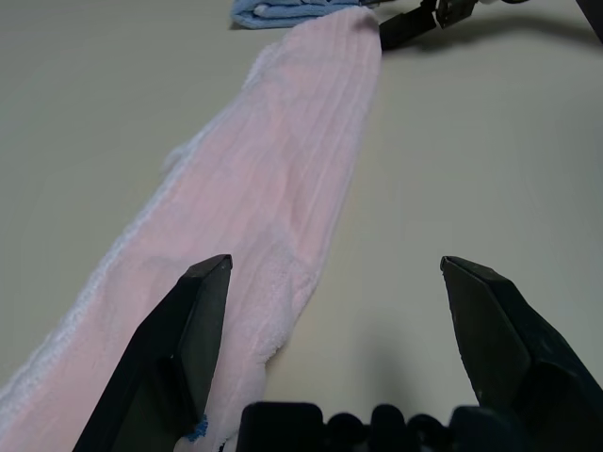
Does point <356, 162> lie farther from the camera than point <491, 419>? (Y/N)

Y.

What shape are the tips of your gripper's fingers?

They are angular and taper towards a point.

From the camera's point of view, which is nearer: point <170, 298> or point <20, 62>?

point <170, 298>

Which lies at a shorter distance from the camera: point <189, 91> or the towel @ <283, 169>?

towel @ <283, 169>

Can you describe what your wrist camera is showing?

A pink cloth lies stretched across a pale surface between your dark gripper fingers and another dark gripper at the top, with a folded blue cloth beside it.

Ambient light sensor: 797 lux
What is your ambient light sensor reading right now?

Your ambient light sensor reads 797 lux.

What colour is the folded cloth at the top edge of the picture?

Blue

